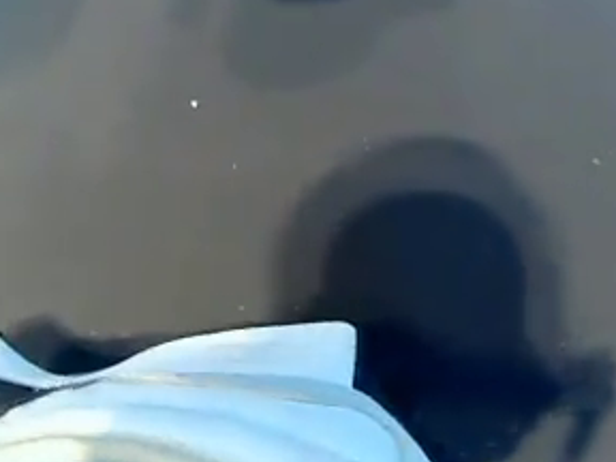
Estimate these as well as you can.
Distance (the surface at (358, 274), the surface at (445, 232)) - 0.034 m
camera range to the surface at (383, 197) - 0.158 m
depth at the surface at (358, 274) - 0.157 m
the surface at (589, 302) distance to camera - 0.136 m
d(the surface at (383, 197), the surface at (398, 33)) - 0.068 m
the surface at (398, 33) camera depth - 0.166 m
